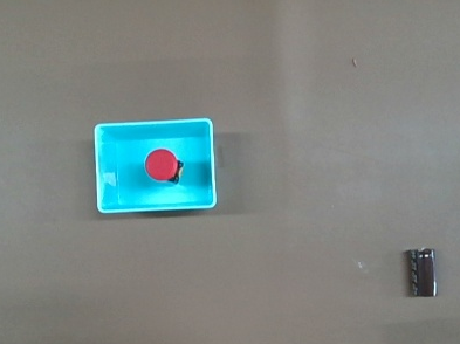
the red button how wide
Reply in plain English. About 1.5 inches.
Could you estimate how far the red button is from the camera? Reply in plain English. That's 21.2 inches.
